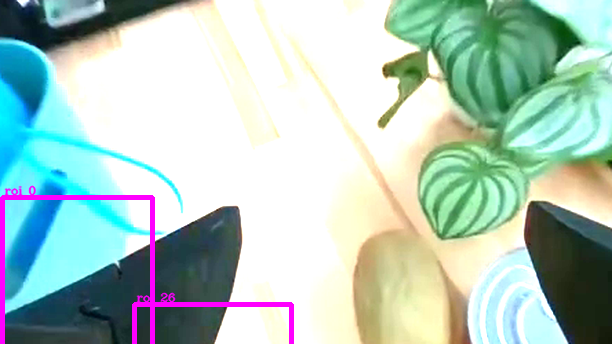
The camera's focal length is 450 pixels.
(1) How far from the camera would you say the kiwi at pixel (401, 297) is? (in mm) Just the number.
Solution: 212
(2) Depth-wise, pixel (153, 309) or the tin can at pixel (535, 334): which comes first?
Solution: pixel (153, 309)
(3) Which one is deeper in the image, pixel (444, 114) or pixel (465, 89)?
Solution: pixel (444, 114)
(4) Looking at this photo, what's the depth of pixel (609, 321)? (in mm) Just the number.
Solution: 75
